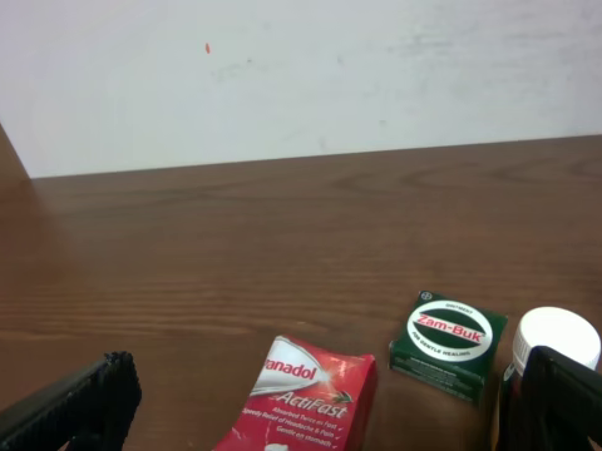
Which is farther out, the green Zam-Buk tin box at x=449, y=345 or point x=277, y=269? point x=277, y=269
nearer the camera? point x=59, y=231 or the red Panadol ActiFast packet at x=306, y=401 the red Panadol ActiFast packet at x=306, y=401
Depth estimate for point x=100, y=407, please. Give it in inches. approximately 3.3 in
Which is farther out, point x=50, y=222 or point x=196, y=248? point x=50, y=222
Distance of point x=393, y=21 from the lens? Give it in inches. approximately 20.3 in
